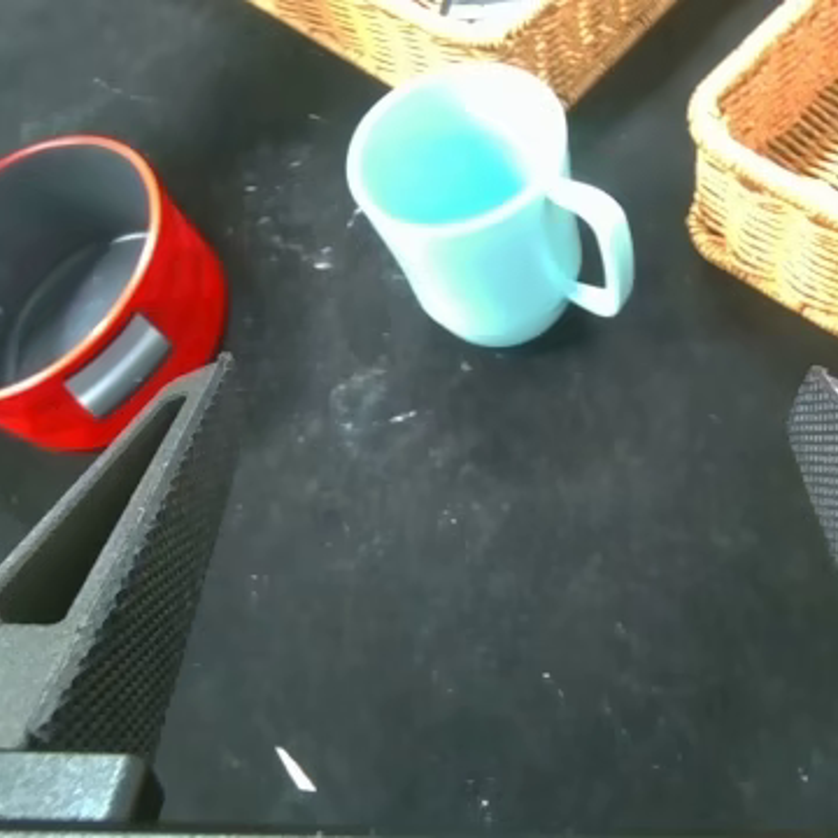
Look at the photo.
Operator: Looking at the picture, what's the actual width of the light blue cup near (469, 196) in m? Number only.
Robot: 0.069
Operator: how long the light blue cup near (469, 196) is in m? Number only.
Robot: 0.108
